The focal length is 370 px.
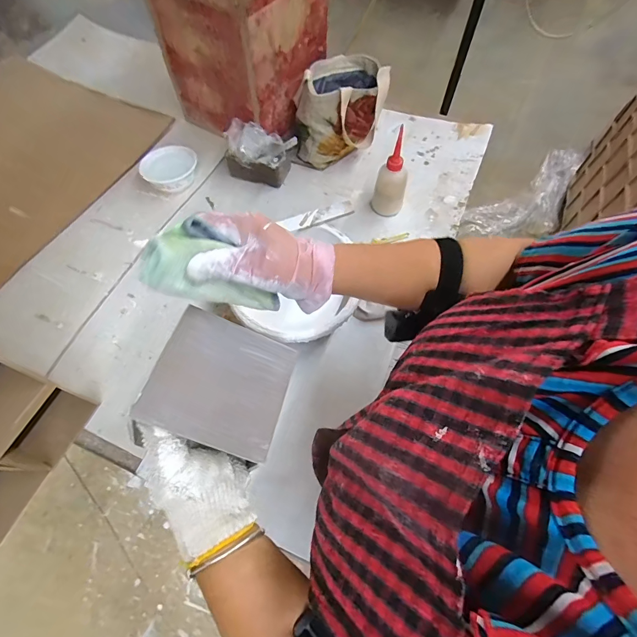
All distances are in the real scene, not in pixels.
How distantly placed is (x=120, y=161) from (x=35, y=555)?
2.424 ft

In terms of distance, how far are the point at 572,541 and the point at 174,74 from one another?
0.98 metres

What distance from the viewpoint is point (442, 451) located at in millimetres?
186

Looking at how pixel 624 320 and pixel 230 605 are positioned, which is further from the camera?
pixel 230 605

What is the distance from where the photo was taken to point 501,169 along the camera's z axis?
163.2 cm

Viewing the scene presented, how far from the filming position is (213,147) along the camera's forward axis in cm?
87.0

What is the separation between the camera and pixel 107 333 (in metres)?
0.64

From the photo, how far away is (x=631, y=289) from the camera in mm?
180

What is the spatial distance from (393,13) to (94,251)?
2.28 m

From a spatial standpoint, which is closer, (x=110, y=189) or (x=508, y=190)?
(x=110, y=189)

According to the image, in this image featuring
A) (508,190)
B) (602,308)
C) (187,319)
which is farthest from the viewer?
(508,190)

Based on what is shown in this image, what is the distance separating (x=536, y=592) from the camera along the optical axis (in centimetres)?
13.8

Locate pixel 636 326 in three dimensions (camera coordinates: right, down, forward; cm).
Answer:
(14.6, 0.4, 16.8)

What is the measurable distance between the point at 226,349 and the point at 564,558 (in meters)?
0.26

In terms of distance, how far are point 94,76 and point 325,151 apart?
78.1 cm

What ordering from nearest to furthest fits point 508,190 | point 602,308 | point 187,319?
1. point 602,308
2. point 187,319
3. point 508,190

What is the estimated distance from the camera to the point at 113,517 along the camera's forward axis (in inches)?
20.42

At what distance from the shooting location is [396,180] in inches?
27.14

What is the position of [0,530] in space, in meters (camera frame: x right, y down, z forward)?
(-0.457, 0.305, 0.525)

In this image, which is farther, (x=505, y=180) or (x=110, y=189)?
(x=505, y=180)

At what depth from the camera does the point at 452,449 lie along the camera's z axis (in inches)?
7.21

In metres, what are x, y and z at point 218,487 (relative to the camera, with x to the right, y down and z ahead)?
(-0.079, 0.133, 0.289)

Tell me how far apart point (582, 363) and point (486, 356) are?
56mm
